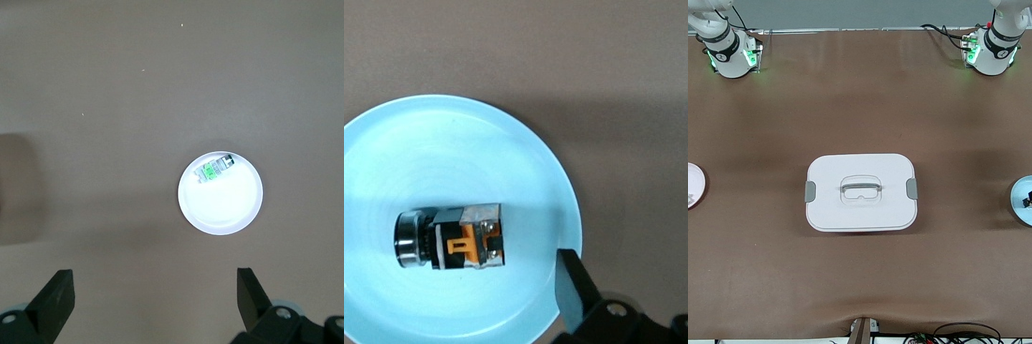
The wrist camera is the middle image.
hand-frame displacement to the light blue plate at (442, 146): Left by 1 centimetre; up by 5 centimetres; forward by 8 centimetres
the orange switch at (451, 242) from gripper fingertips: 5 centimetres
